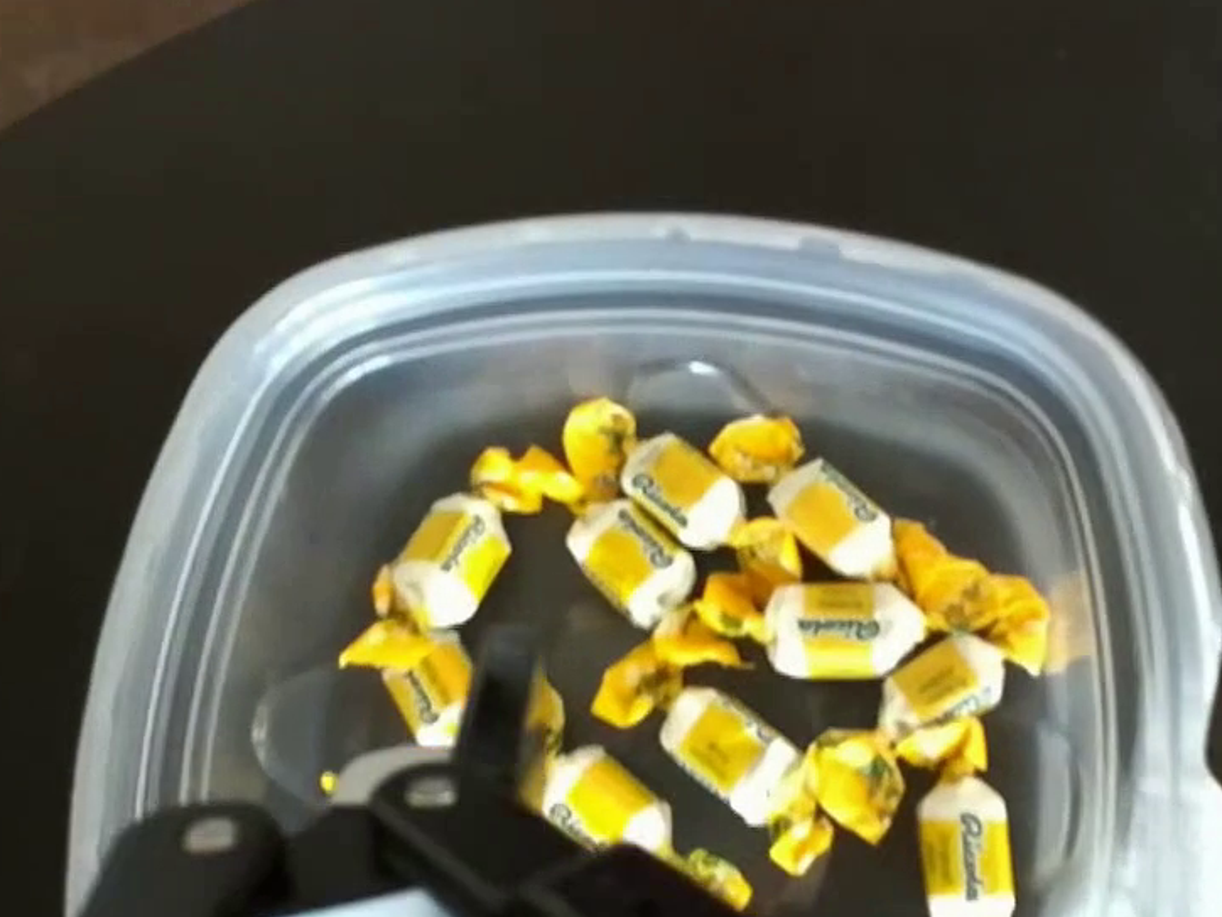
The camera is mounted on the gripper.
Prompt: Looking at the candy at [843, 634], how wide is it in cm?
Response: 1.8 cm.

Prompt: What is the longest measurement of the candy at [843, 634]?
A) 3.0 cm B) 1.5 cm
Response: A

Prompt: From the camera, how far is the candy at [843, 634]?
A) 22.0 cm B) 42.8 cm
Response: A

